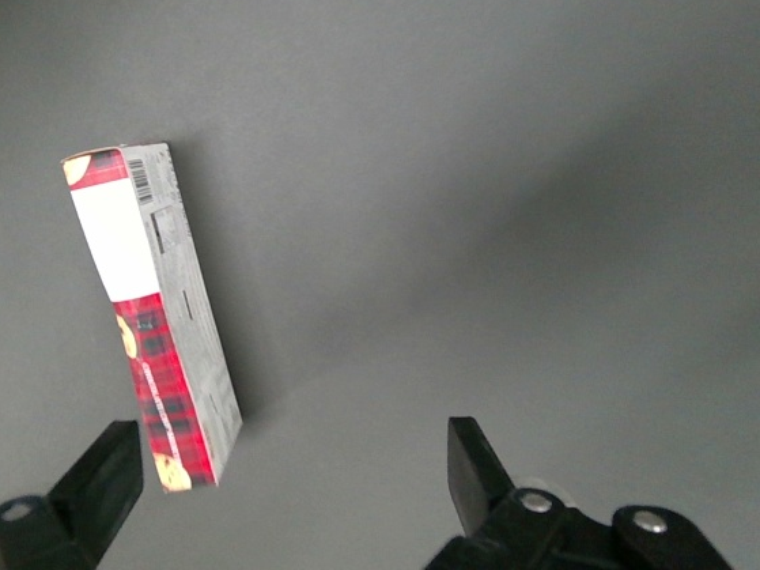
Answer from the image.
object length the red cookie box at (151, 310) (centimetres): 24
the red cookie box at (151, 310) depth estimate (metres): 0.34
